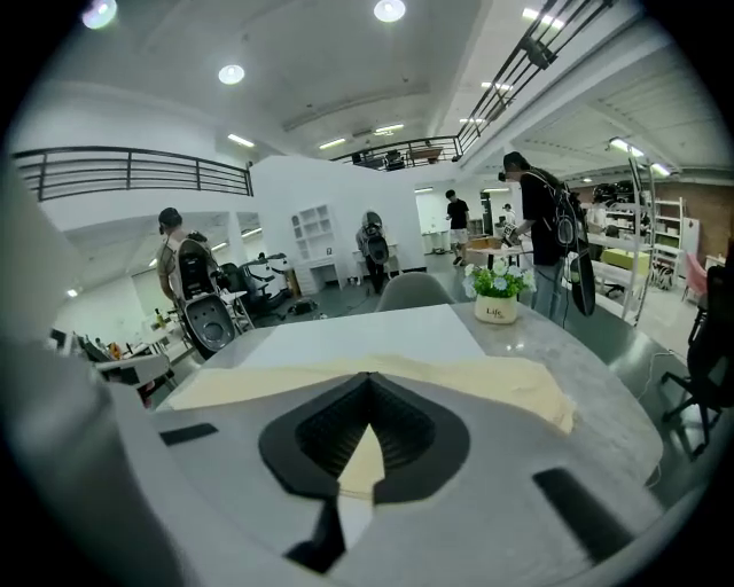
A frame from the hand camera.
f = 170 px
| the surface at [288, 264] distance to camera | 4.01 meters |
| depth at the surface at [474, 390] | 0.25 meters |
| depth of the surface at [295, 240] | 3.84 meters |
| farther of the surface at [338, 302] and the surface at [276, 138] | The surface at [276, 138] |
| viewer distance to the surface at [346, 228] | 3.73 meters |
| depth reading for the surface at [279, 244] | 4.03 meters |
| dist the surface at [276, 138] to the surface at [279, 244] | 4.46 meters |
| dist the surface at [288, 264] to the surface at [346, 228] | 1.68 meters |
